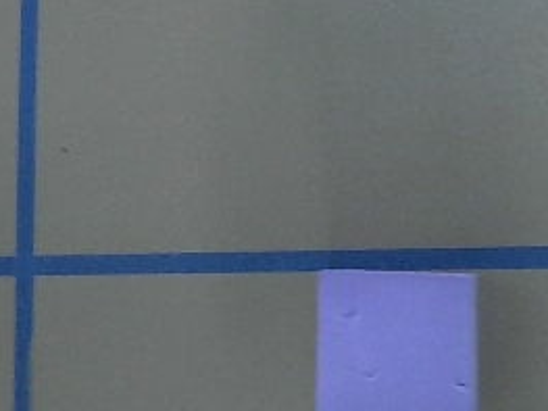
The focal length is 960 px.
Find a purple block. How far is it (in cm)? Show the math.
Position in the image: (396, 353)
Edges: (317, 351), (476, 351)
Span in the image = 476 − 317 = 159 px
True span ≈ 6.5 cm
Depth = focal length × true span / span in the image = 960 × 6.5 / 159 = 39.2 cm
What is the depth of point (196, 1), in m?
0.506
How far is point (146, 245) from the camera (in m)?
0.498
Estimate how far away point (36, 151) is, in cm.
51.5
